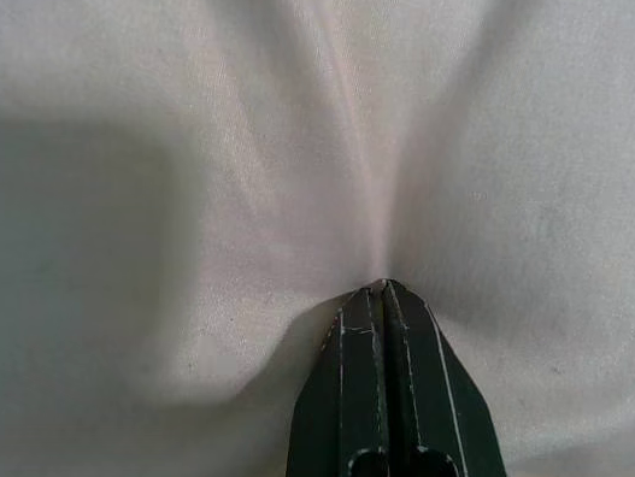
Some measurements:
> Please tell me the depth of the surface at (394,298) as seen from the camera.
The camera is separated from the surface at (394,298) by 3.5 inches.
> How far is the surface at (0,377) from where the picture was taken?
The surface at (0,377) is at a depth of 3.1 inches.
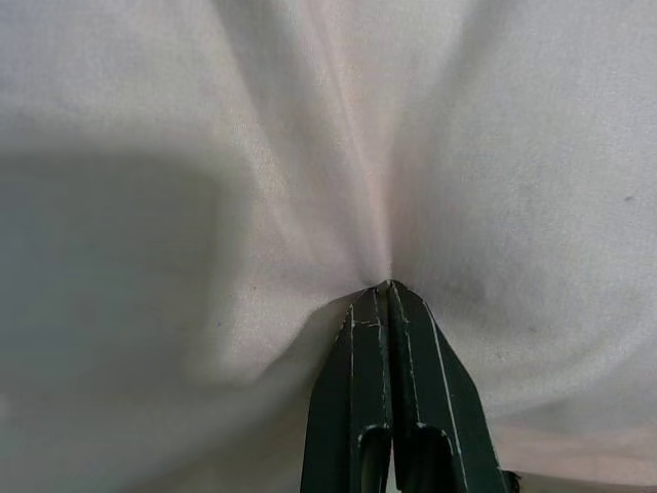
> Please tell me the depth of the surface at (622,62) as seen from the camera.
The camera is separated from the surface at (622,62) by 3.0 inches.
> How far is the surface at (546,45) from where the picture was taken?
The surface at (546,45) is at a depth of 3.0 inches.
